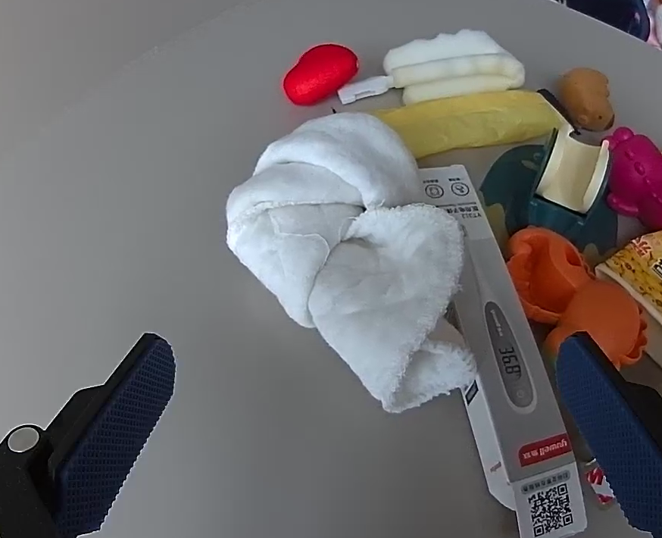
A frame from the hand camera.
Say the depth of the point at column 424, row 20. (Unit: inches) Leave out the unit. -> 13.6
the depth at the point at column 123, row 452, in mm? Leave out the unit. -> 85
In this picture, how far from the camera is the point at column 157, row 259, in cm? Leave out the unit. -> 21.3
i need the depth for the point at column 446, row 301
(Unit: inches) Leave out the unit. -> 5.3
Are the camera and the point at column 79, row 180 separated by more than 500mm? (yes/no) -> no
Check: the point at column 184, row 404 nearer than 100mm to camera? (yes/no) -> no
